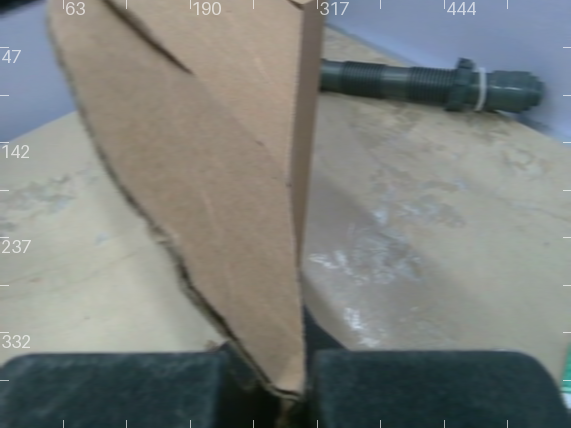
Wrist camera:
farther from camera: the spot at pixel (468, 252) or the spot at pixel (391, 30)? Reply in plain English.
the spot at pixel (391, 30)
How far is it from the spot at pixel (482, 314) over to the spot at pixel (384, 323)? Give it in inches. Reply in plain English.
Roughly 3.5 inches in a straight line.
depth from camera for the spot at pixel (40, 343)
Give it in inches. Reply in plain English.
Estimated at 17.3 inches.
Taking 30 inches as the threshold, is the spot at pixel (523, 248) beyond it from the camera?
No
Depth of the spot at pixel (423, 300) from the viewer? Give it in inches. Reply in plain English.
Roughly 15.9 inches.
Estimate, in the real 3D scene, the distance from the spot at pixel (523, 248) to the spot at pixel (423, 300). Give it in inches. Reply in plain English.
approx 4.7 inches
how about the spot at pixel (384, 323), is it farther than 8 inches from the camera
Yes
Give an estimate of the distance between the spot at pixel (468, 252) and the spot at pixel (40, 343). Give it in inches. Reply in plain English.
approx 17.9 inches
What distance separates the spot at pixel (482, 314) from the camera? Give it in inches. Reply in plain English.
15.1 inches.
